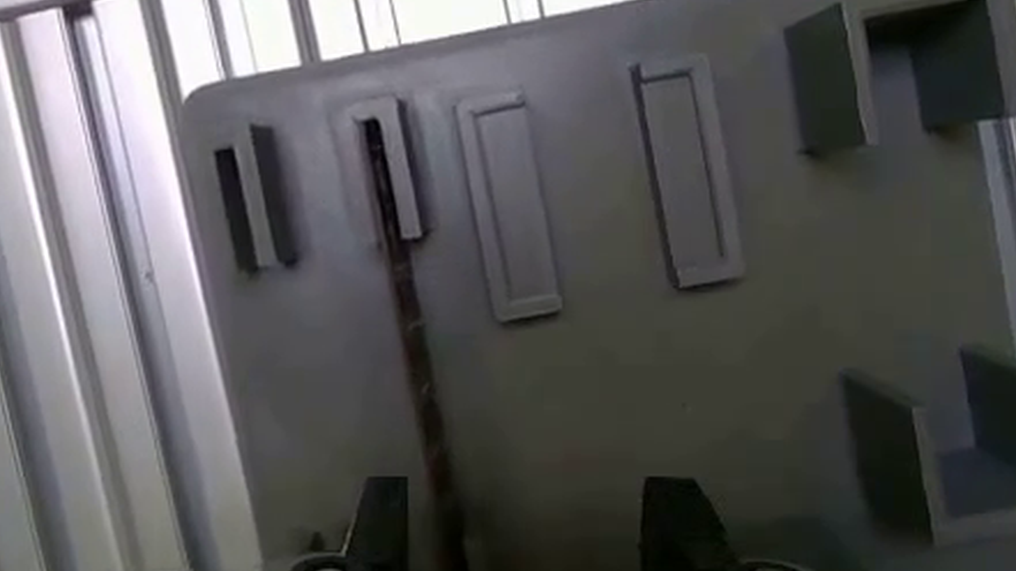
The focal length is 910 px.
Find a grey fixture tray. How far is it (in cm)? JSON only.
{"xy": [690, 206], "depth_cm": 23.1}
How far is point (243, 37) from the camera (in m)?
0.25
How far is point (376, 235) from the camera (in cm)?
21.7
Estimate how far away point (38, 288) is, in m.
0.25
